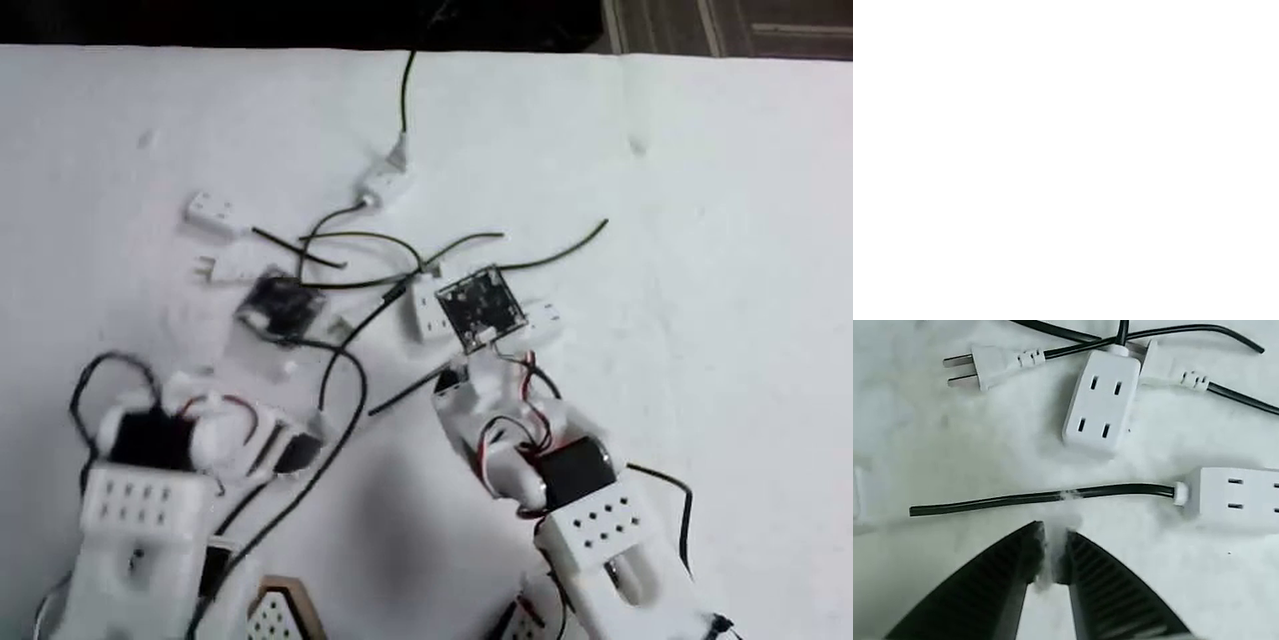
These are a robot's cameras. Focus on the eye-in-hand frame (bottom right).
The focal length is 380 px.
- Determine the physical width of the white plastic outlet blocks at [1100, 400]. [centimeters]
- I'd put it at 2.8 centimeters.
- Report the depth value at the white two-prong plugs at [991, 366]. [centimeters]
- Depth: 20.0 centimeters.
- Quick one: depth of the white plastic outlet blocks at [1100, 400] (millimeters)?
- Approximately 182 millimeters.
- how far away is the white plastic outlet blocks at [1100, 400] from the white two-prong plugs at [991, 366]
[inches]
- They're about 2.5 inches apart.
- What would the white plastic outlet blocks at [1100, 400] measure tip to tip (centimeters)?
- Around 4.9 centimeters long.
